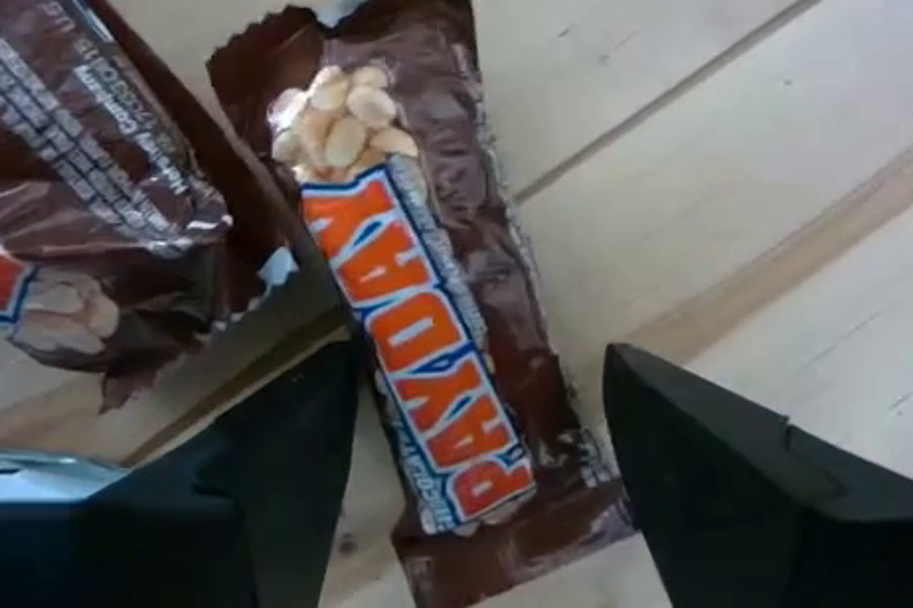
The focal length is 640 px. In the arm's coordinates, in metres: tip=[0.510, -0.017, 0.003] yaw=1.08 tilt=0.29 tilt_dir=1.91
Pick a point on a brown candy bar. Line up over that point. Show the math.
Brown candy bar: at (415, 273)
Going straight down, the gripper lands at: (482, 370)
Gap right in the image ≈ -0.014 m
Gap up in the image ≈ 0.021 m
Image right, in the arm's axes = (cos(yaw), sin(yaw)) = (cos(1.08), sin(1.08)) = (0.471, 0.882)
Image up, in the arm's axes = (-sin(yaw), cos(yaw)) = (-0.882, 0.471)
Move = gap right × image right + gap up × image up = -0.014 × (0.471, 0.882) + 0.021 × (-0.882, 0.471) = (-0.025, -0.002) m
Goal = tip + move = (0.510, -0.017) + (-0.025, -0.002) = (0.485, -0.019) m
Length of the move = √((-0.025)² + (-0.002)²) = 0.025 m
Lined up before the move (within 0.02 m)? 0.025 ≥ 0.02, so no
